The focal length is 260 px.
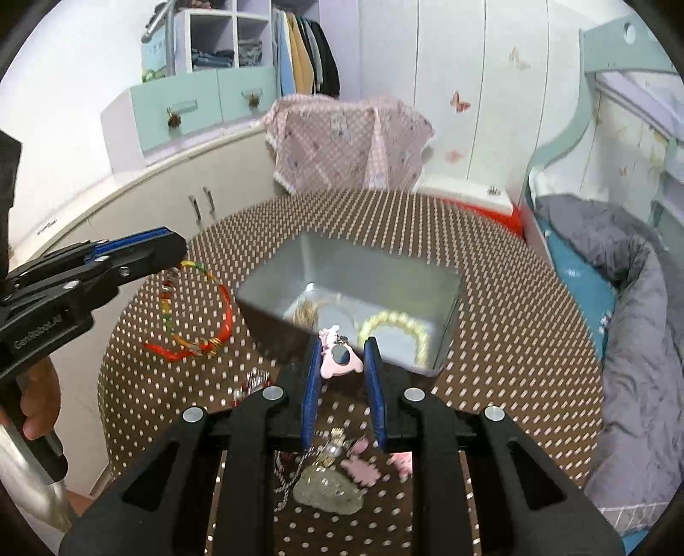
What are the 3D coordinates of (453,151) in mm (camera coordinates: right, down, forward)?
(675, -762, 1349)

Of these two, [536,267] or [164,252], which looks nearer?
[164,252]

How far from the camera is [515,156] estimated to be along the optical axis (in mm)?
1181

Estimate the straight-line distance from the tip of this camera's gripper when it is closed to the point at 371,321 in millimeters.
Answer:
98

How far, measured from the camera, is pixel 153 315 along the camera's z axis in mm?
240

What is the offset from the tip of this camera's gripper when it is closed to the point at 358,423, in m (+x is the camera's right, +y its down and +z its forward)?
(0.011, 0.063, 0.034)

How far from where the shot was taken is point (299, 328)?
14.8 cm

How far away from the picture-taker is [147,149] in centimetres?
58.8

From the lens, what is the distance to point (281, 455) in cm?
14.4

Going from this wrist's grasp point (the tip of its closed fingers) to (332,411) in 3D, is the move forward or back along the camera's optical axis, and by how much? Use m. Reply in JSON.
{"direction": "forward", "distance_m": 0.041}

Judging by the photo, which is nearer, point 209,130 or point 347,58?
point 209,130

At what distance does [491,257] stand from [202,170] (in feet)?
2.750

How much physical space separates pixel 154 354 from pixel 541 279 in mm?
446

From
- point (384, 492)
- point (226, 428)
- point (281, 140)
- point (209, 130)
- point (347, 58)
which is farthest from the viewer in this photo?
point (347, 58)

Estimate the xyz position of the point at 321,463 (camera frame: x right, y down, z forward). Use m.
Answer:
(-0.012, 0.116, 0.137)

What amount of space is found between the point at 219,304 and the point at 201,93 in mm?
877

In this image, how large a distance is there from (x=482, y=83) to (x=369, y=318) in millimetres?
1565

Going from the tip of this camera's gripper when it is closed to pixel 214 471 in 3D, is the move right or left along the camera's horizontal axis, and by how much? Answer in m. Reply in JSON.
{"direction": "left", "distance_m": 0.038}

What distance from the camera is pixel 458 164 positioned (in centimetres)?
138.3

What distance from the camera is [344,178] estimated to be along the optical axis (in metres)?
0.985

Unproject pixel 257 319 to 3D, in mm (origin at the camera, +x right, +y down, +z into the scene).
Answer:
(-55, 27, 169)

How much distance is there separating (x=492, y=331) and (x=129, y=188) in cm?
82.3

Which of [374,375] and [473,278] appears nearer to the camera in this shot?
[374,375]

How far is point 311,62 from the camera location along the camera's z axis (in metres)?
0.999

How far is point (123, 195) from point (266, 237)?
0.528 m

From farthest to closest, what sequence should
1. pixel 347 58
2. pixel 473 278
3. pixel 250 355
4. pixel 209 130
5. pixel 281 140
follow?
pixel 347 58 > pixel 281 140 > pixel 209 130 > pixel 473 278 > pixel 250 355

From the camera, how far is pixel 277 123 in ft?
3.041
